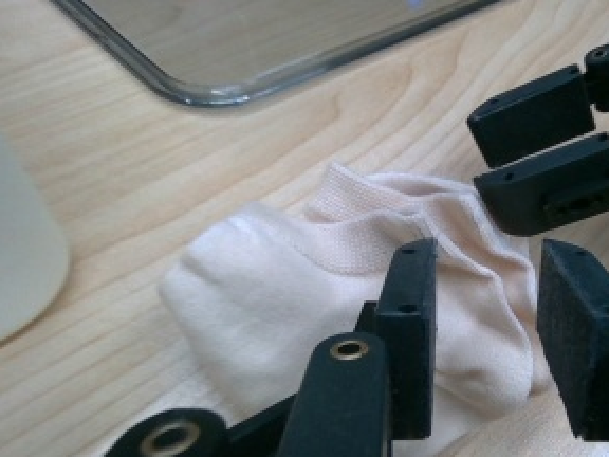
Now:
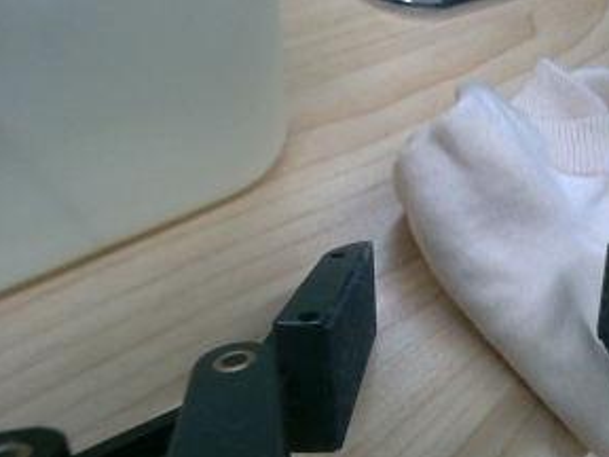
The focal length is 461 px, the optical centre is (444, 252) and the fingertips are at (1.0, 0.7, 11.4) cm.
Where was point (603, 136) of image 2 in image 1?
[372, 235]
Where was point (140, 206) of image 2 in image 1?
out of view
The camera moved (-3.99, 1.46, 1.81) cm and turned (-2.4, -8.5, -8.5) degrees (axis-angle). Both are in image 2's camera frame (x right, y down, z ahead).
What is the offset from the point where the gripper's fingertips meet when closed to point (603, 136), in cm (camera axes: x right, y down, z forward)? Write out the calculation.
Same point in image 1: (372, 235)
Lens distortion: small
Corrected for the turn = (372, 235) rotated by (2.4, 8.5, 8.5) degrees = (445, 211)
Parallax in x = 445 - 603 = -158 px
Pixels from centre = 445 - 444 = 1 px
Depth = (focal length * move right - pixels from centre * move ahead) / parallax = (461 * (-3.99) - 1 * 1.81) / (-158) = (-1839.39 - 1.81) / (-158) = -1841.2 / (-158) = 11.7 cm
Right of the camera = (x - centre x) * depth / focal length = (603 - 444) * 11.7 / 461 = 4.0 cm
Down from the camera = (y - centre y) * depth / focal length = (136 - 252) * 11.7 / 461 = -2.9 cm
From the fingertips = (right, down, depth) - fingertips = (4.0, -2.9, 11.7) - (1.0, 0.7, 11.4) = (3.0, -3.6, 0.3) cm
Between the fingers? no
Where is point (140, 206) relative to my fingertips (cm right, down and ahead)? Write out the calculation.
Same point in image 1: out of view, so can't triangulate
Depth ≈ 10.3 cm
Right of the camera = (x - centre x) * depth / focal length = (140 - 444) * 10.3 / 461 = -6.8 cm
Down from the camera = (y - centre y) * depth / focal length = (206 - 252) * 10.3 / 461 = -1.0 cm
From the fingertips = (right, down, depth) - fingertips = (-6.8, -1.0, 10.3) - (1.0, 0.7, 11.4) = (-7.8, -1.7, -1.1) cm
Between the fingers? no
